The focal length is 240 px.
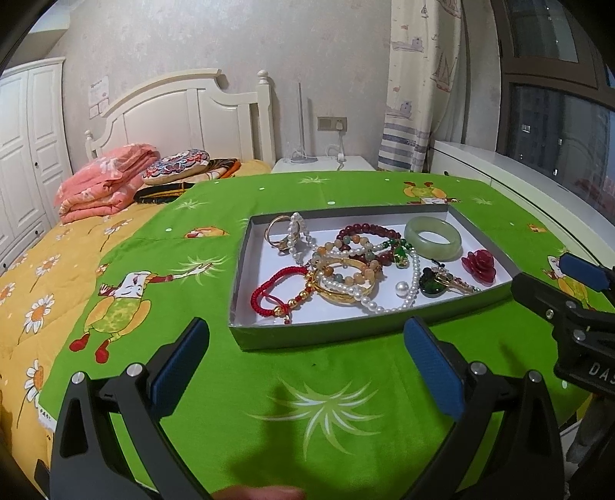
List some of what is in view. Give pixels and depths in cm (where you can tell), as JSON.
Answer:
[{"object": "red cord bracelet", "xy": [269, 292]}, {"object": "gold bangle", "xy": [344, 297]}, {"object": "shallow grey tray", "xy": [323, 338], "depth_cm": 16.6}, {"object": "green cartoon-print cloth", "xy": [326, 404], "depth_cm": 13.5}]

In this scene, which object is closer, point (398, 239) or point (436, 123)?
point (398, 239)

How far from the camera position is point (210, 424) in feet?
0.395

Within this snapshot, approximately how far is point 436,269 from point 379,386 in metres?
0.132

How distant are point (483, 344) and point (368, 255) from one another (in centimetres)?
14.4

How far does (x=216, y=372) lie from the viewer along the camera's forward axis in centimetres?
15.6

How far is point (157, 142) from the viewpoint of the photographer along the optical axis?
1.219 metres

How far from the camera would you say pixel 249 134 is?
4.080 ft

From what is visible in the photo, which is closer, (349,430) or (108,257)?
(349,430)

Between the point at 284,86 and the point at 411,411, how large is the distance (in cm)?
146.3

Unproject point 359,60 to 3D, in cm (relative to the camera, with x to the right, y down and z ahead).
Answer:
(30.6, -110.3, 100.1)

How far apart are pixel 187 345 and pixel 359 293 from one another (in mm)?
138

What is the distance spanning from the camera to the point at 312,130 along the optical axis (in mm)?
1271

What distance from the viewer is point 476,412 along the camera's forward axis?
0.147 ft

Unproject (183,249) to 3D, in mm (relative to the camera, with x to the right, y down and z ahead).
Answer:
(-167, -5, 292)

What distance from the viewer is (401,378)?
0.474 ft

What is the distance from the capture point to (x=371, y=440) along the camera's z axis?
11.0 centimetres

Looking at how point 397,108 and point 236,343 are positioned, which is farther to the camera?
point 397,108
